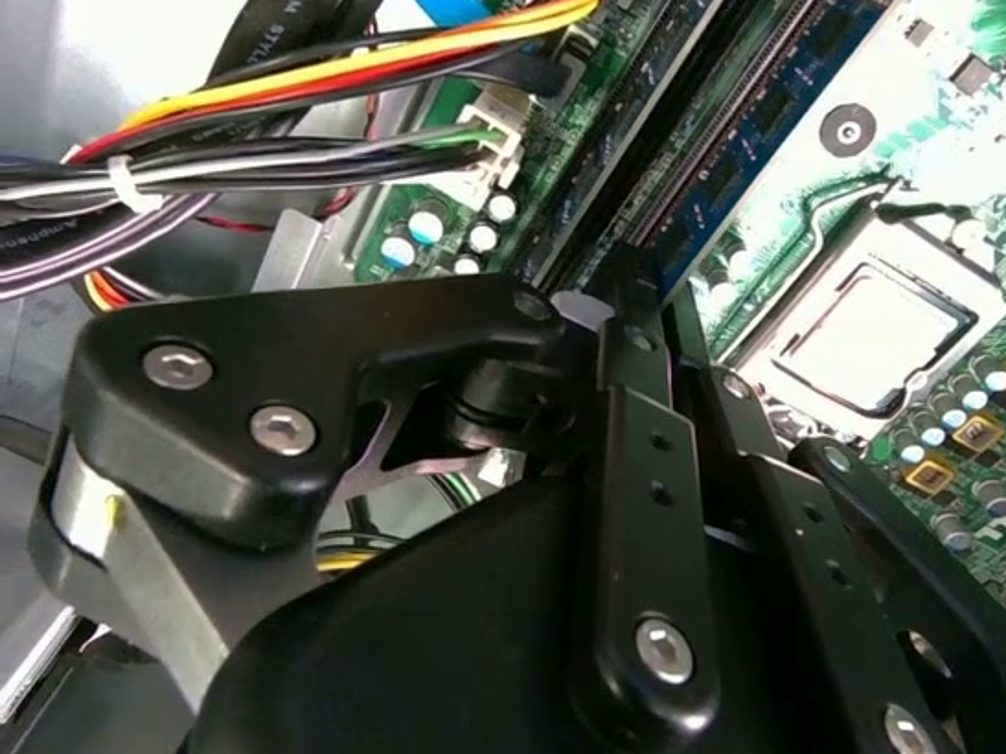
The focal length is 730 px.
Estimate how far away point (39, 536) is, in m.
0.079
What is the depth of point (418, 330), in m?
0.096
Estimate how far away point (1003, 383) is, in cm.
18.3
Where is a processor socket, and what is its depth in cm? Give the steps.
Position in the image: (856, 339)
Opposite edges: (795, 407), (946, 246)
Apparent size = √((946 - 795)² + (407 - 246)²) = 221 px
Physical size ≈ 5.4 cm
Depth = focal length · physical size / apparent size = 730 · 5.4 / 221 = 17.8 cm
